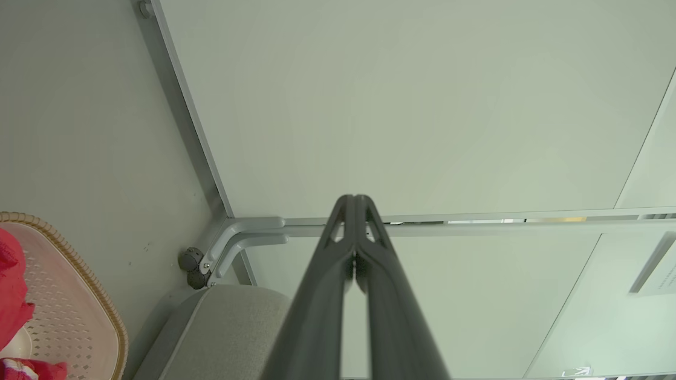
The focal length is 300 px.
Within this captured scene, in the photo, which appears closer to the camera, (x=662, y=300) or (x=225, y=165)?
(x=225, y=165)

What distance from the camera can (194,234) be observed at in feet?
2.77

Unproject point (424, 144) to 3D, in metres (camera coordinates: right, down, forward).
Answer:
(0.219, -0.116, 0.743)

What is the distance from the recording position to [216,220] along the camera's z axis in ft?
3.18

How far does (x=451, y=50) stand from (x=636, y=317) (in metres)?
1.30

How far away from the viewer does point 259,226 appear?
0.92 m

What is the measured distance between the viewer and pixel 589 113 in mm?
652

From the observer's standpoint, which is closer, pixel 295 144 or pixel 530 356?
pixel 295 144

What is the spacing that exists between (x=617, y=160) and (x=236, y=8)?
0.97 meters

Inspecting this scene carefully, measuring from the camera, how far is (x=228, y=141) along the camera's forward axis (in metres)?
0.78

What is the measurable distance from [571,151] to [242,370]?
892 millimetres

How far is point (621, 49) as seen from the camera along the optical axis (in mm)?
569

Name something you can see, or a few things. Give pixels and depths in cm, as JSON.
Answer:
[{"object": "basket", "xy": [88, 295], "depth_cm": 38.8}]

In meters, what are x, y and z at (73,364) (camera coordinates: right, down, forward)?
(-0.376, 0.249, 0.407)

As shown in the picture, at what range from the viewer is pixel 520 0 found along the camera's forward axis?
54.8 centimetres

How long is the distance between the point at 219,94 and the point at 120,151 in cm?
24.7

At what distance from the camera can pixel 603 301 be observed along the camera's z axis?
3.368 ft

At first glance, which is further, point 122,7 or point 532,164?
point 532,164
